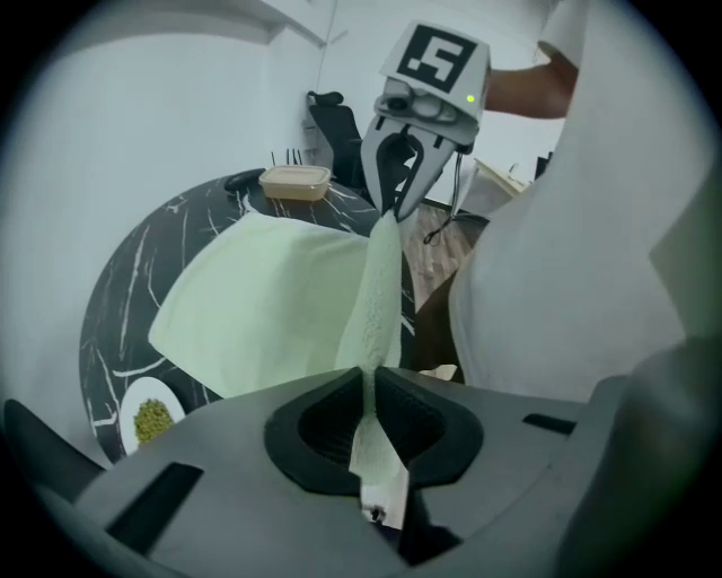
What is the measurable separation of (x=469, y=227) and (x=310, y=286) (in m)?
2.163

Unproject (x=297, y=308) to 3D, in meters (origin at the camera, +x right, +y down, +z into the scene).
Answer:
(-0.089, 0.028, 0.221)

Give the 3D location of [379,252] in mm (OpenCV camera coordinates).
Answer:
(15, -33, 154)

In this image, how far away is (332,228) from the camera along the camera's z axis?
1.065ft

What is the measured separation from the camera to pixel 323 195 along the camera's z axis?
1.263ft

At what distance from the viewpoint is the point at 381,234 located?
164 mm

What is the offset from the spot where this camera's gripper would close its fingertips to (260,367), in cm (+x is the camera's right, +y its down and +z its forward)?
(-12.9, 4.0, 6.2)

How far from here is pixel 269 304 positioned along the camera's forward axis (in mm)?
217

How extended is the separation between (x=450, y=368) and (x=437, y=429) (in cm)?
106.2

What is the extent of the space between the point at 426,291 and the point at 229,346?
1146 mm

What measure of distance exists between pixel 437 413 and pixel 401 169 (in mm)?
237

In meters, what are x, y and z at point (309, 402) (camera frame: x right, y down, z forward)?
(-0.022, 0.048, 0.061)

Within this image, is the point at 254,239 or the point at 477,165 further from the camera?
the point at 477,165

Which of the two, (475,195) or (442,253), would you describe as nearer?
(442,253)

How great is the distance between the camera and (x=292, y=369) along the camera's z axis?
17.7cm

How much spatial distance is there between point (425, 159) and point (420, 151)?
12mm

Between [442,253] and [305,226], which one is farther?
[442,253]

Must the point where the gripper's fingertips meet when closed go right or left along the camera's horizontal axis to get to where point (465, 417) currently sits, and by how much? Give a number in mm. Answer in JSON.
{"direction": "right", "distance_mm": 29}

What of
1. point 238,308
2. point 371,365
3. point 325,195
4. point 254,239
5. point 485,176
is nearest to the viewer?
point 371,365

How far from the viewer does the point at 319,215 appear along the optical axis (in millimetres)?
344

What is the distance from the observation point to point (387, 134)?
141 millimetres

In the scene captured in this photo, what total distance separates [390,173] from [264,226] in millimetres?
260

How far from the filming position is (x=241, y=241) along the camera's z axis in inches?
10.69

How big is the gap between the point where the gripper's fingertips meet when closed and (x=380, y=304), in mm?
45

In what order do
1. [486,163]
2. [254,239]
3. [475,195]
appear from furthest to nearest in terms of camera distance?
[475,195] > [486,163] > [254,239]

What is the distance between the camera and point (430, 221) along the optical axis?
1643mm

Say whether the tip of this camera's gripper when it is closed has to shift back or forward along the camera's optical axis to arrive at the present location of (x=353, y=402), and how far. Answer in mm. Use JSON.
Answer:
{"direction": "back", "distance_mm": 19}
